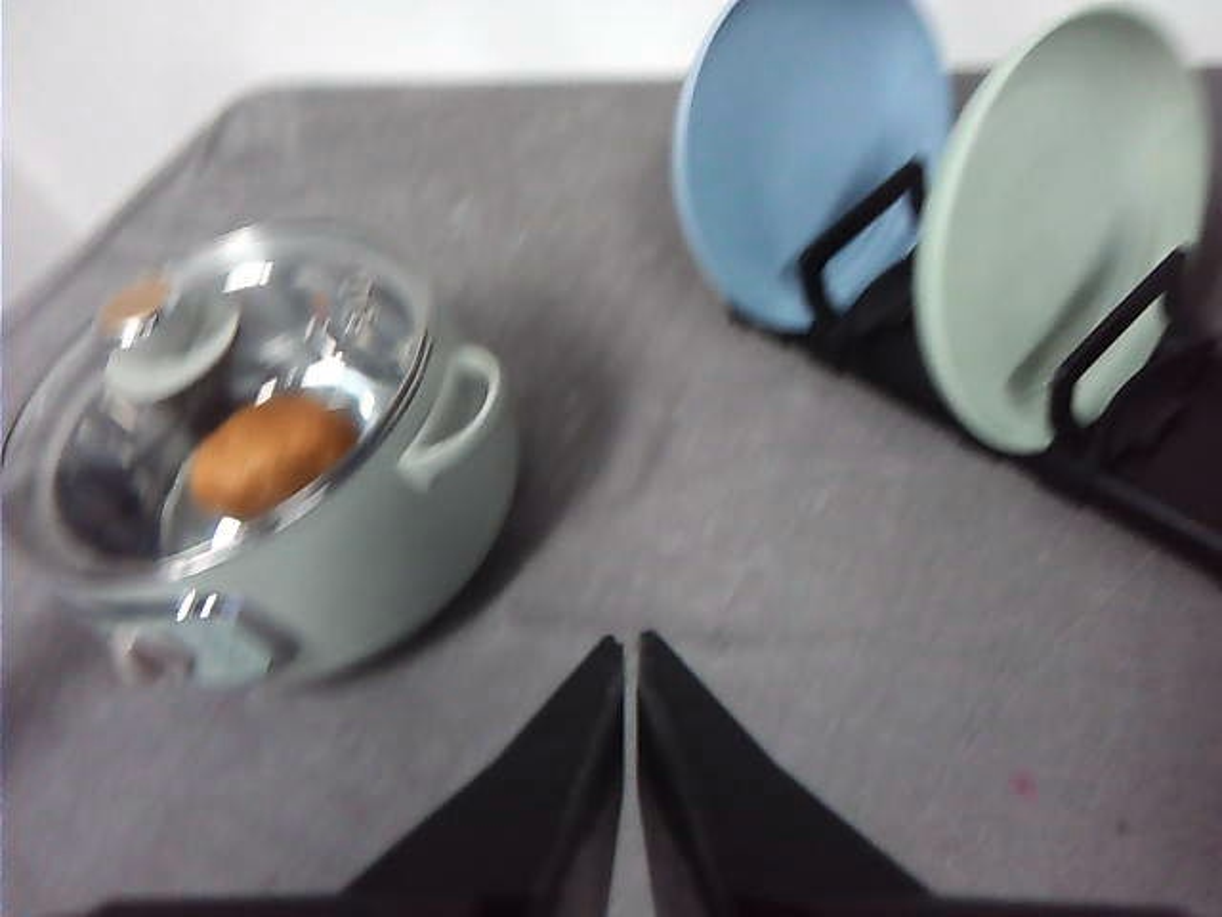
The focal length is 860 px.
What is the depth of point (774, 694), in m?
0.412
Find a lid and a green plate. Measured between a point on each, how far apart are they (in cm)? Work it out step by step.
Lid: at (277, 319), depth: about 51.8 cm
Green plate: at (1072, 182), depth: about 40.7 cm
Offset in the image plane: about 42.1 cm
Depth offset = 51.8 - 40.7 = 11.1 cm
Distance = sqrt(offset in the image plane^2 + depth offset^2) = sqrt(42.1^2 + 11.1^2) = 43.5 cm
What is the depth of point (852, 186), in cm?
52.4
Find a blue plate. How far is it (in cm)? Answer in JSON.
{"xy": [812, 96], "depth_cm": 49.1}
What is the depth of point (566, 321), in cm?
61.6
